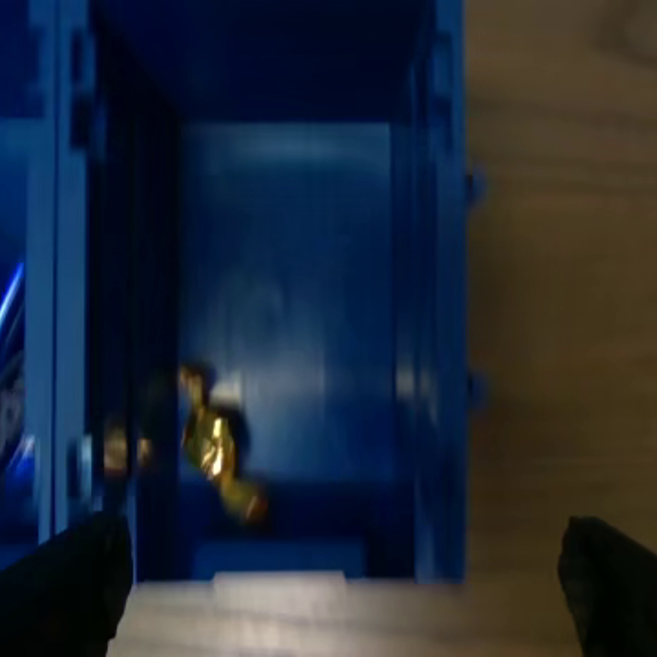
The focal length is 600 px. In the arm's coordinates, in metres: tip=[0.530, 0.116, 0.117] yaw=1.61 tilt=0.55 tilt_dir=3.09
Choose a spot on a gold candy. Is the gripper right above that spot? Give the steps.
Gold candy: pixel (214, 449)
Spot straight below the gripper: (336, 432)
Offset right in the picture: about -0.044 m
Offset up in the picture: about -0.006 m
Picture right, in the arm's axes = (cos(yaw), sin(yaw)) = (cos(1.61), sin(1.61)) = (-0.039, 0.999)
Picture up, in the arm's axes = (-sin(yaw), cos(yaw)) = (-0.999, -0.039)
Move = offset right * picture right + offset up * picture up = -0.044 * (-0.039, 0.999) + (-0.006) * (-0.999, -0.039) = (0.008, -0.044) m
Target = tip + move = (0.530, 0.116) + (0.008, -0.044) = (0.538, 0.072) m
Distance to move = sqrt(0.008^2 + (-0.044)^2) = 0.045 m
Lined up (within 0.02 m)? 0.045 >= 0.02, so no
